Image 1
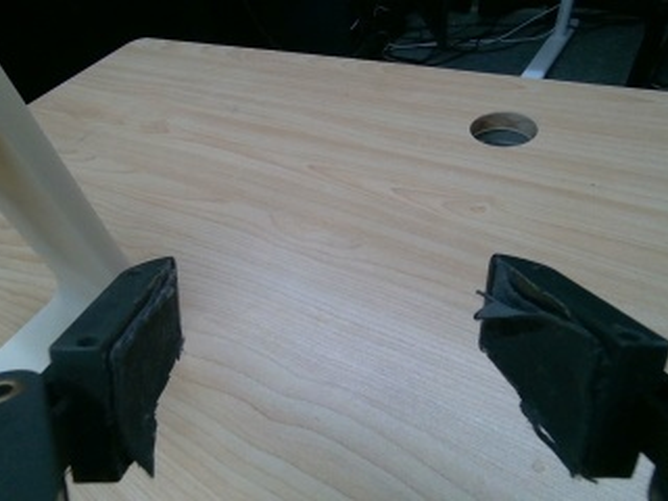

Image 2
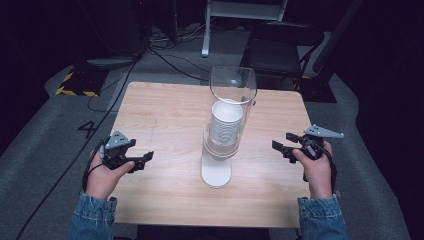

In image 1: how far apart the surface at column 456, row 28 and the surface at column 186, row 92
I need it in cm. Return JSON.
{"value_cm": 184.6}

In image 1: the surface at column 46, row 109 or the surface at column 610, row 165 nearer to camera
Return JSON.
{"value": "surface at column 610, row 165"}

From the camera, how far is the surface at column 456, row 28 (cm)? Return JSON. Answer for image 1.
{"value_cm": 202.0}

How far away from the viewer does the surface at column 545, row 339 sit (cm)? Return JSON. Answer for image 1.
{"value_cm": 8.2}

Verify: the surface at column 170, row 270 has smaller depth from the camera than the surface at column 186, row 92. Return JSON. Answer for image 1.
{"value": true}

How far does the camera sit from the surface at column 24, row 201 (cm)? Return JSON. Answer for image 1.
{"value_cm": 19.5}

